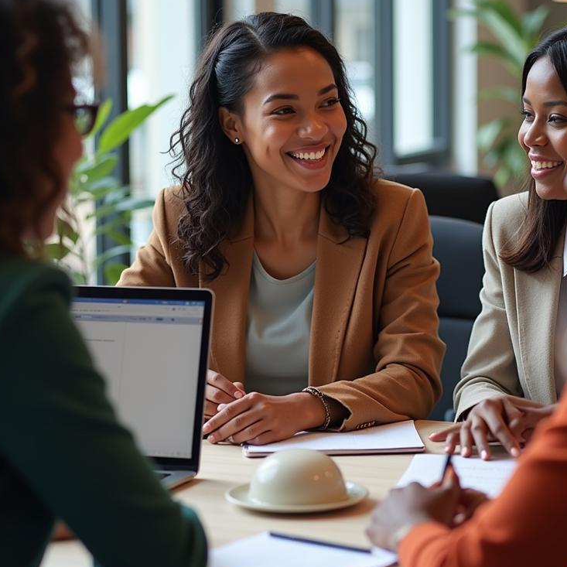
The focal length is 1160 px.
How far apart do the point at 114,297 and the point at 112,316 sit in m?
0.03

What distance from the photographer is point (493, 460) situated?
5.48 ft

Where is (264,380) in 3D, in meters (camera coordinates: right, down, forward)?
(-0.03, 0.18, 2.16)

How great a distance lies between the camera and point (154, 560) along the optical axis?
1080 mm

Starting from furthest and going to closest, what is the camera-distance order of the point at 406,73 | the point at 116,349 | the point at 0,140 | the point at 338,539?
1. the point at 406,73
2. the point at 116,349
3. the point at 338,539
4. the point at 0,140

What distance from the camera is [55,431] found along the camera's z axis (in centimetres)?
98

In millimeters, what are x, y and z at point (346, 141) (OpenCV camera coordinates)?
(124, -277, 2271)

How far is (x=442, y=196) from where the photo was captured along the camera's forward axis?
3.02m

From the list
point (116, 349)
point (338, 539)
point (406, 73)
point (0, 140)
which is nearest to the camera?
point (0, 140)

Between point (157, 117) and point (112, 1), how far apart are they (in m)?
1.37

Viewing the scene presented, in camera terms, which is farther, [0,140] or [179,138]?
[179,138]

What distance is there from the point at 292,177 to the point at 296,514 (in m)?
0.89

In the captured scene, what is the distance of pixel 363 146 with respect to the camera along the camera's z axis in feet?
7.54

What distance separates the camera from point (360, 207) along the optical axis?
7.13 feet

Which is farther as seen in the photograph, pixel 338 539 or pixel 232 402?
pixel 232 402

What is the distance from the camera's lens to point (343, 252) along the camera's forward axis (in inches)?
84.5

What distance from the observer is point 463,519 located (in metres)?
1.31

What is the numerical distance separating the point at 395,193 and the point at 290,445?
622 millimetres

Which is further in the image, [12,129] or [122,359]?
[122,359]

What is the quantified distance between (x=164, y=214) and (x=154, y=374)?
0.70 meters

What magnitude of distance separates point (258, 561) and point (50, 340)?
0.44 meters

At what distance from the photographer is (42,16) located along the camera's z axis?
1030 mm

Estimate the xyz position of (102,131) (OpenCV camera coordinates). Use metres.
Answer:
(-0.59, -0.49, 3.75)
